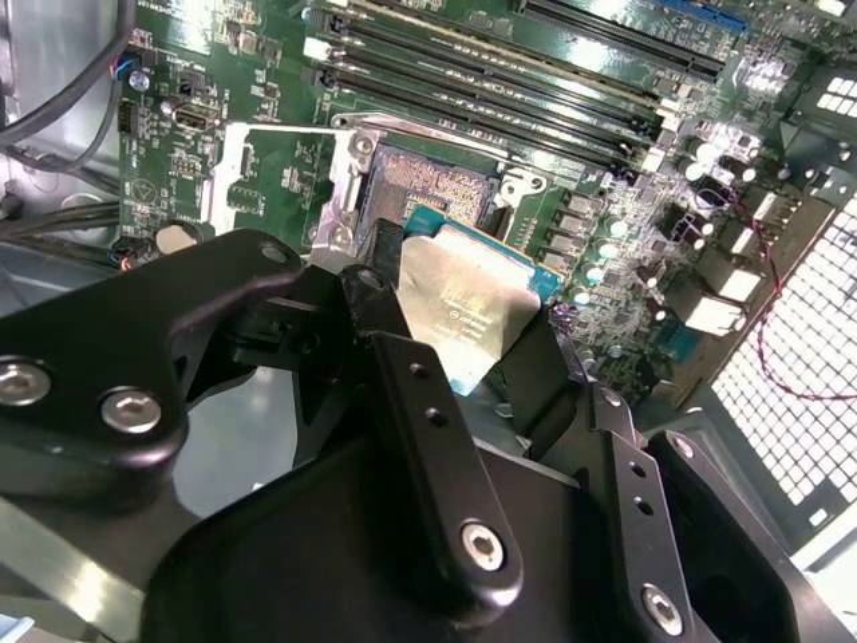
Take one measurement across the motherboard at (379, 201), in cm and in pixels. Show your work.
True size ≈ 32.7 cm
Endpoints: (122, 201), (846, 201)
Size in pixels = 846 - 122 = 724 px
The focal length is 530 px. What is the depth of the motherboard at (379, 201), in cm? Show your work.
Depth = focal length · true size / size in pixels = 530 · 32.7 / 724 = 23.9 cm
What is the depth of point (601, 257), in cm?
26.6
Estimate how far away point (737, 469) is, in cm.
23.7
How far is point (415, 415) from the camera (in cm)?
7.8
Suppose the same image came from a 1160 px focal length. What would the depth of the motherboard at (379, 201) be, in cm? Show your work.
Depth = focal length · true size / size in pixels = 1160 · 32.7 / 724 = 52.4 cm
